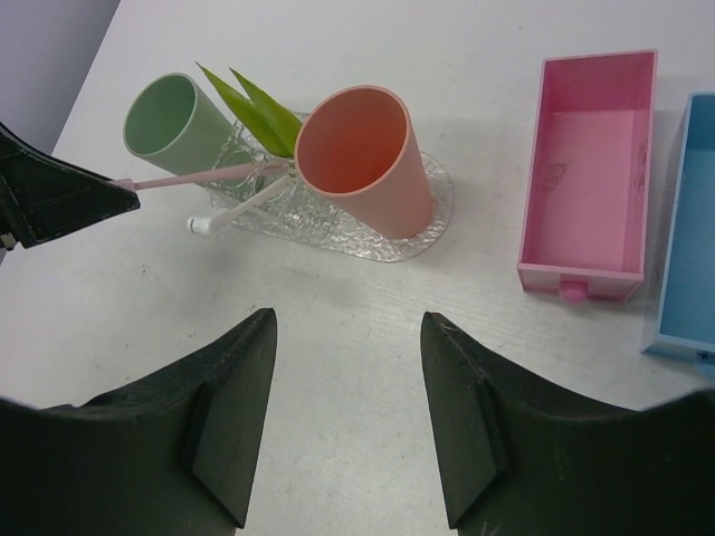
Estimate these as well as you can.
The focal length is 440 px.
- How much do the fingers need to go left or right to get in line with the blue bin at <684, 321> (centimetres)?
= right by 24
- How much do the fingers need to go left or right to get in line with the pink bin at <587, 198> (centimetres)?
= right by 19
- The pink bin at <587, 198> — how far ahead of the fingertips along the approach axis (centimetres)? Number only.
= 19
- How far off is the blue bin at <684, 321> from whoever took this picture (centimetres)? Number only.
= 31
